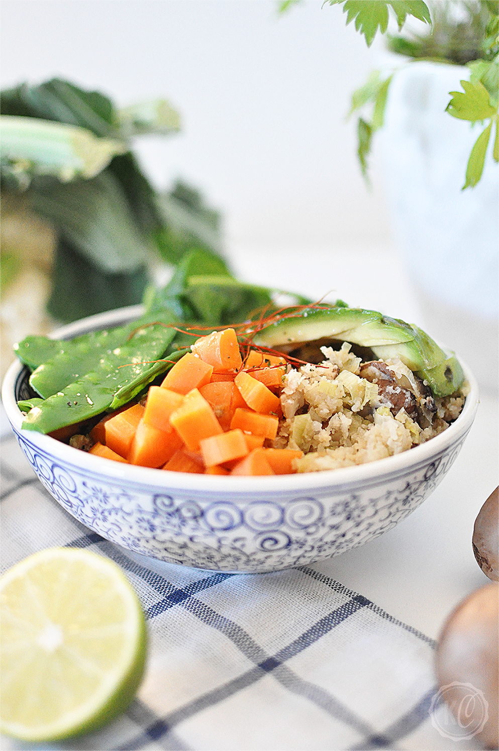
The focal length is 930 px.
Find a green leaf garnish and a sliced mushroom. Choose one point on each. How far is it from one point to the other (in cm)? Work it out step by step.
Green leaf garnish: pixel (477, 158), depth ≈ 35.0 cm
Sliced mushroom: pixel (389, 388), depth ≈ 32.0 cm
Offset across the image ≈ 9.4 cm
Depth offset = 35.0 - 32.0 = 3.0 cm
Total distance = √(offset across the image² + depth offset²) = √(9.4² + 3.0²) = 9.9 cm
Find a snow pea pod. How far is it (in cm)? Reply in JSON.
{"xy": [107, 381], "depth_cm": 34.0}
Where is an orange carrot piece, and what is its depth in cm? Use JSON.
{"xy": [195, 420], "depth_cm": 29.2}
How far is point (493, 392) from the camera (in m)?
0.447
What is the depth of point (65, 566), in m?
0.275
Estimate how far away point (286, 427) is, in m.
0.315
